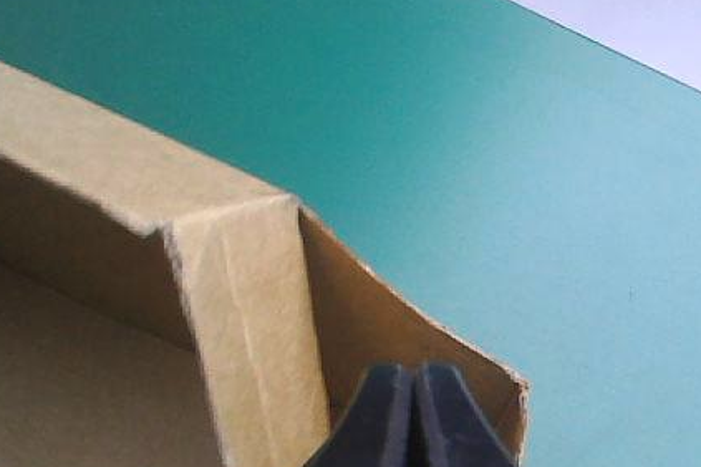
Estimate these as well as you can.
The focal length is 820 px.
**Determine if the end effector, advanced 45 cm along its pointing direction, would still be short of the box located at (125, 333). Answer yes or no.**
no

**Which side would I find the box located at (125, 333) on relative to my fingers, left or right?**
My answer: left.

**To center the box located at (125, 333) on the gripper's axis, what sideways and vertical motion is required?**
The gripper should go 15.8 cm left and 15.7 cm down.

